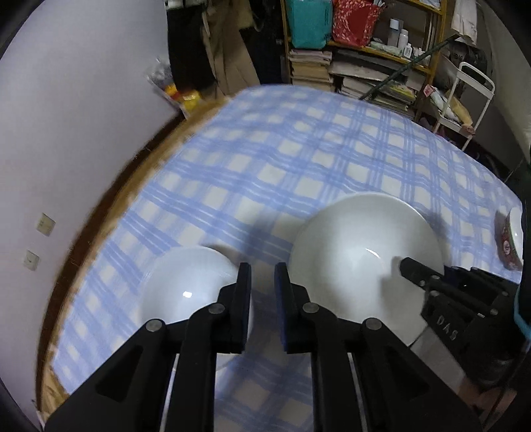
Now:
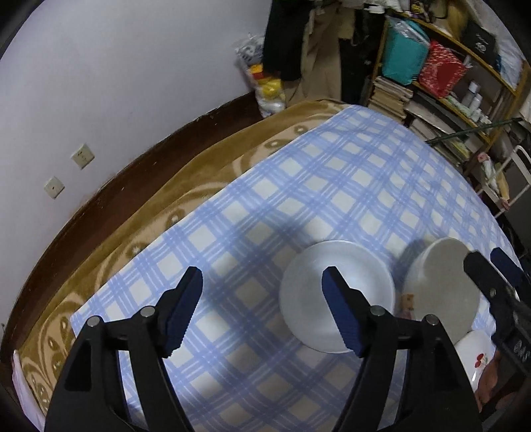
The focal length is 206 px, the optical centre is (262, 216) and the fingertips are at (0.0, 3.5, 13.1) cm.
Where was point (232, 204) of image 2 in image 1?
[124, 235]
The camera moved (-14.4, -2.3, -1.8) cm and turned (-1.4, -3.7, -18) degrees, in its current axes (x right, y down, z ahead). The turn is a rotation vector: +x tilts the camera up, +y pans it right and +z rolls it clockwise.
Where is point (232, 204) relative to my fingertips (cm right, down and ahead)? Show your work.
Match in image 1: (124, 235)
Lens distortion: too large to triangulate
Estimated depth: about 28.7 cm
Right of the camera = (x - centre x) * depth / focal length = (232 - 262) * 28.7 / 206 = -4.2 cm
Down from the camera = (y - centre y) * depth / focal length = (204 - 216) * 28.7 / 206 = -1.7 cm
From the fingertips = (right, down, depth) - fingertips = (-4.2, -1.7, 28.7) - (0.0, 3.5, 13.1) = (-4.2, -5.2, 15.6) cm
Between the fingers? no
